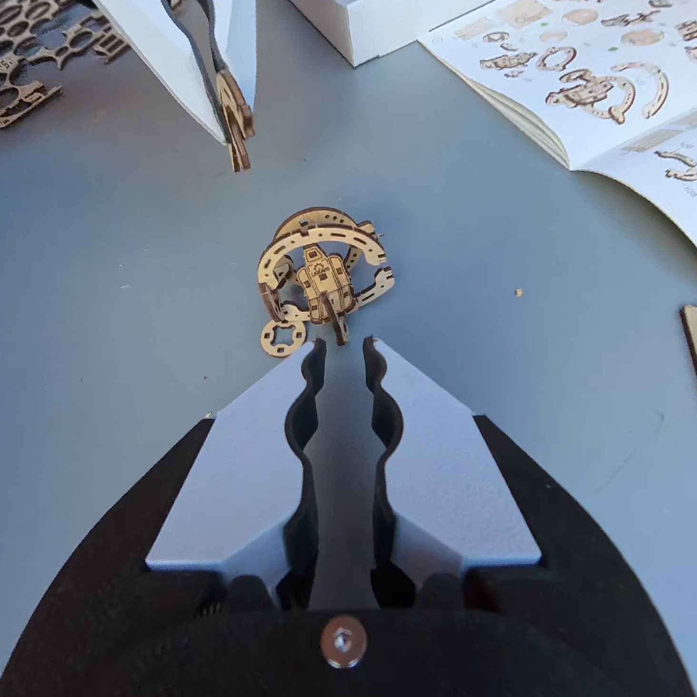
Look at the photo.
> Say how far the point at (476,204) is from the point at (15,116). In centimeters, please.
35.7 cm.
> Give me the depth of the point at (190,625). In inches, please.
1.9 in.
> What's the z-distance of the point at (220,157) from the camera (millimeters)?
253 mm.
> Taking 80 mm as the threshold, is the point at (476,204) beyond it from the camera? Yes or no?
Yes.
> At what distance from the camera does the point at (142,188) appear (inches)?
9.9 in.
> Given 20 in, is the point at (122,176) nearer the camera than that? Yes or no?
Yes.
